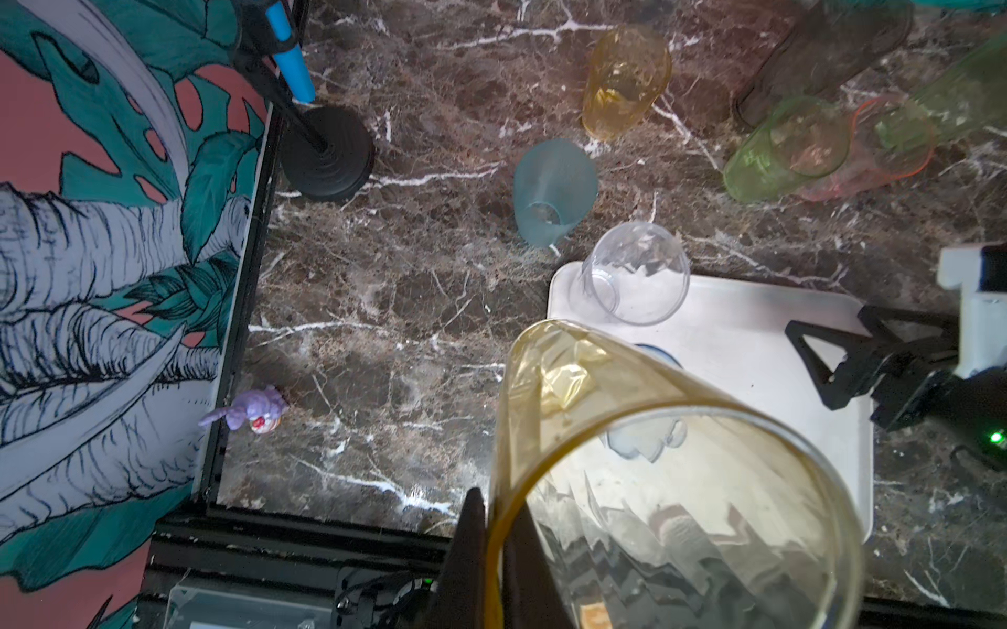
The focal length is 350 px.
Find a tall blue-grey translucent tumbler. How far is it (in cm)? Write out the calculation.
Position in the image: (554, 175)
Opposite edges: (523, 157), (577, 224)
Apparent size = √((577 - 523)² + (224 - 157)²) = 86 px
Real size ≈ 7.8 cm
Distance = focal length × real size / apparent size = 350 × 7.8 / 86 = 31.7 cm
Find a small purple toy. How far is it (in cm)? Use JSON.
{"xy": [256, 407], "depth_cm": 37.4}
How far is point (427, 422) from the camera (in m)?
0.420
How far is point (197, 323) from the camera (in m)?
0.431
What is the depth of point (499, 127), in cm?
46.0
